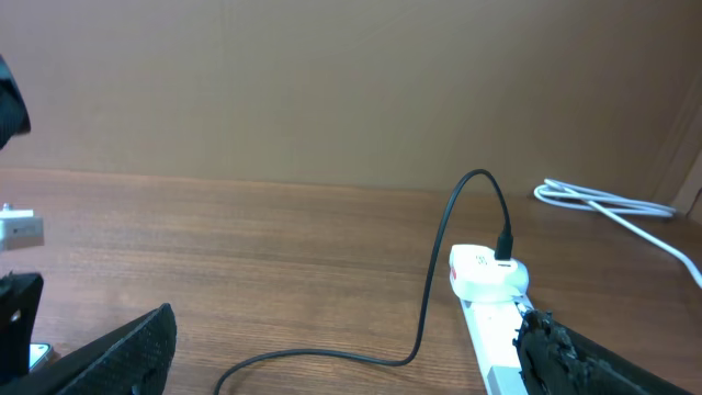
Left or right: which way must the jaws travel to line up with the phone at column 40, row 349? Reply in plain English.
Looks like left.
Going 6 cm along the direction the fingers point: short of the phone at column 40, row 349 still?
Yes.
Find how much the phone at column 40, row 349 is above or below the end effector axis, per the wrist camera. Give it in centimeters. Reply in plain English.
Offset is 16.6 cm down.
